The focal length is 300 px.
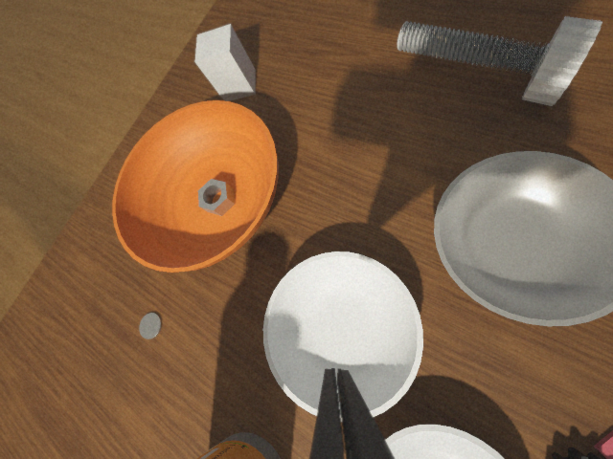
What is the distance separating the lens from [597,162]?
19.1 cm

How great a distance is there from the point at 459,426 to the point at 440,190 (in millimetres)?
147

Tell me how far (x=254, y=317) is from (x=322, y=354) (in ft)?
0.189

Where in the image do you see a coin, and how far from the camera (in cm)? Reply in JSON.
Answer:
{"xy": [150, 325], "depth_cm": 24.1}

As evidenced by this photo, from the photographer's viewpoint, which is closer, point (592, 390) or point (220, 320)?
point (592, 390)

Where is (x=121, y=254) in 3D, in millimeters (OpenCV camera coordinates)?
(-170, 23, 273)

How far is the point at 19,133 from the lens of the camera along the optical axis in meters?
1.749

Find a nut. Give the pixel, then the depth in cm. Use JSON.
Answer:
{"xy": [210, 194], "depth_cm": 25.4}

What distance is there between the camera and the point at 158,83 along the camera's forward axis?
1543 mm

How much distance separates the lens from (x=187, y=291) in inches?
9.59

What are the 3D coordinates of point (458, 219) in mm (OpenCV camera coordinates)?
(99, -7, 193)

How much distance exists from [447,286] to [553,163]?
3.71 inches

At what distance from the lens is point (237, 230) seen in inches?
9.48

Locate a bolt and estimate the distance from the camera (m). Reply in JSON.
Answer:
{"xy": [510, 54], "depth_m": 0.199}

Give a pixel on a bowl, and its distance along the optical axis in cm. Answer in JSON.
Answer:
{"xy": [343, 330], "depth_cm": 19.8}

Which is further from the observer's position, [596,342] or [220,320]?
[220,320]

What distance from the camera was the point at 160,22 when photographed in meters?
1.696

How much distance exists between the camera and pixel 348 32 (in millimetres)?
278

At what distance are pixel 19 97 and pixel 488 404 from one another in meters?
2.713

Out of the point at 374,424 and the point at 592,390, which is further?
the point at 592,390

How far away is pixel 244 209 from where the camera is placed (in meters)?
0.247

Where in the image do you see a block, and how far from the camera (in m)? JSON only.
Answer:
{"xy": [225, 63], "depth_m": 0.252}
